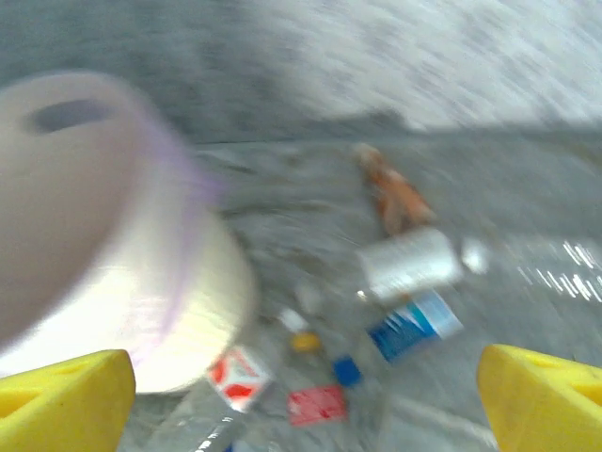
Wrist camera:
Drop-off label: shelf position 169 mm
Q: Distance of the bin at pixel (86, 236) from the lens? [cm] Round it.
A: 42 centimetres
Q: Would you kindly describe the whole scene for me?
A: A blurry view looks down on a grey surface with a large pale bin-like container on the left. To its right and below it lie assorted small items, including a reddish-brown object, a whitish cylinder, and some blue and red pieces. Parts of a gripper show at the lower corners.
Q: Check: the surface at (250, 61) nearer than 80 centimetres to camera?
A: yep
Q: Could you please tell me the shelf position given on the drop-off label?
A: 169 mm
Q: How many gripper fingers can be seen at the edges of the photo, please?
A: There are two gripper fingers in view.
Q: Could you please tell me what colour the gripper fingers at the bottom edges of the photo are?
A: Yellow
